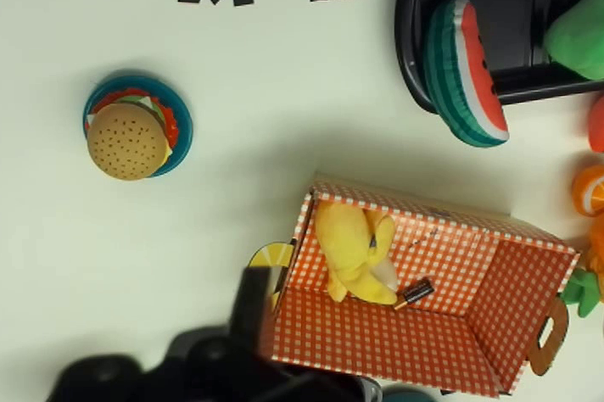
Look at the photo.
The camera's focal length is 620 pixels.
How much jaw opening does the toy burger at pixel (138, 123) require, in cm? about 9.4 cm
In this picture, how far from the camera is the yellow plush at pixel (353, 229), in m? about 0.587 m
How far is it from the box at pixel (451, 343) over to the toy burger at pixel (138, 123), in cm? about 40.0 cm
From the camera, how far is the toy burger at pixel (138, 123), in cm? about 52.3 cm
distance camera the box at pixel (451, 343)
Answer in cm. about 67.8 cm
